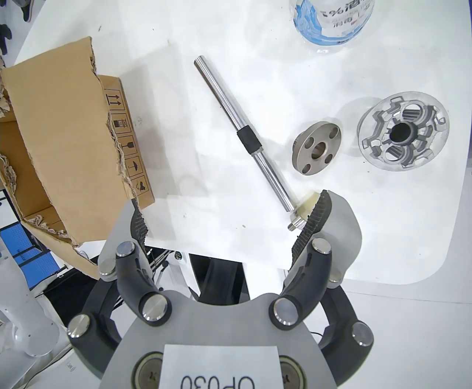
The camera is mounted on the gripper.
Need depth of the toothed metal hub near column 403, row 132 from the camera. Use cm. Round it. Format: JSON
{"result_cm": 11}

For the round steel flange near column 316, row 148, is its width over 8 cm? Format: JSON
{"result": false}

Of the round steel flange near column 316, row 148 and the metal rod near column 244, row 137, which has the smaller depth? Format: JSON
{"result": "round steel flange"}

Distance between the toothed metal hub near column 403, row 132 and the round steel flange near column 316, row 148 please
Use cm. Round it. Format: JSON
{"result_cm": 7}

